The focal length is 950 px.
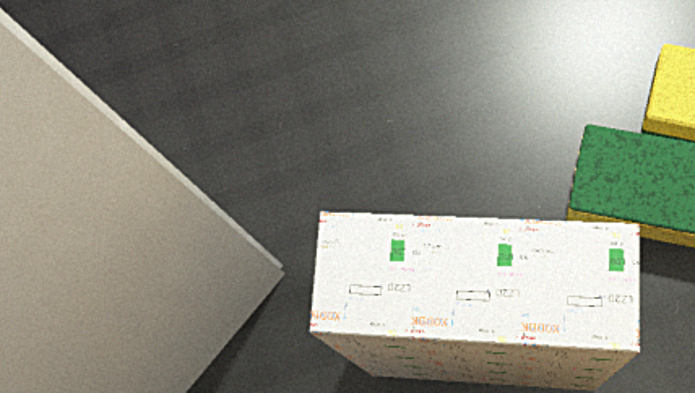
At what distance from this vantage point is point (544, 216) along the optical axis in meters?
0.674

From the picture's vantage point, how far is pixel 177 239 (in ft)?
1.669

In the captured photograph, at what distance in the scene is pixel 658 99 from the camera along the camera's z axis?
2.132ft

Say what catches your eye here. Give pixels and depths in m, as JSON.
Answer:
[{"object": "box", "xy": [478, 297], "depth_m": 0.440}, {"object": "sponge", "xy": [648, 184], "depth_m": 0.629}]

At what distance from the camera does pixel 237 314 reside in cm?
66.5
